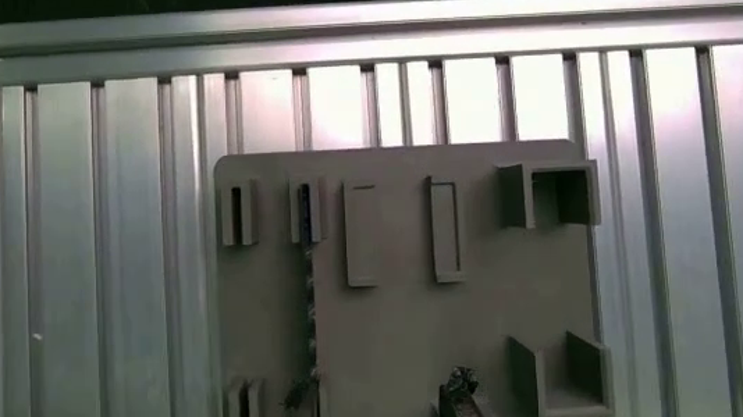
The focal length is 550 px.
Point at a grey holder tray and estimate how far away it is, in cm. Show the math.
Pixel: (451, 249)
Edges: (220, 321), (593, 300)
Span in pixels = √((593 - 220)² + (321 - 300)²) = 374 px
True span ≈ 20.9 cm
Distance = focal length × true span / span in pixels = 550 × 20.9 / 374 = 30.7 cm
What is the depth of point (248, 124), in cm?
31.9
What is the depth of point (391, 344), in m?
0.306
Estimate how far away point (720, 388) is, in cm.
31.1
